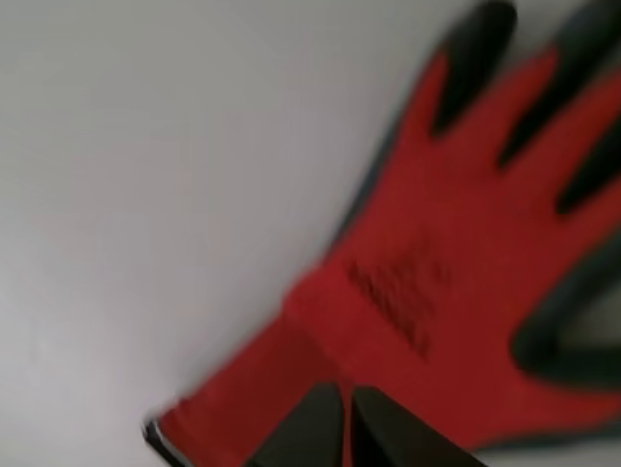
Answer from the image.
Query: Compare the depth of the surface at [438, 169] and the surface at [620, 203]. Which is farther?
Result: the surface at [438, 169]
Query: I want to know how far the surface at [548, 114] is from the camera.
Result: 0.212 m
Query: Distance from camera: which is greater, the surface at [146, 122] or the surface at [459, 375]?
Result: the surface at [146, 122]
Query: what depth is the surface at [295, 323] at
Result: 0.241 m
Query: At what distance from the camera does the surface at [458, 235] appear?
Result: 0.216 m
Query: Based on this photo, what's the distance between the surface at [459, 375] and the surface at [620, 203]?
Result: 0.073 m
